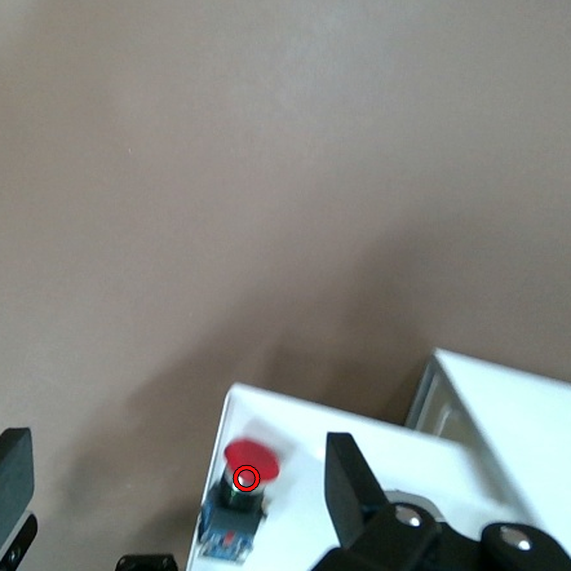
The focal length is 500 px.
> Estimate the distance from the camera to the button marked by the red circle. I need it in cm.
30.9 cm.
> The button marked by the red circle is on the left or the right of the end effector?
Right.
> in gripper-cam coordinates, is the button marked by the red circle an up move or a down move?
Down.
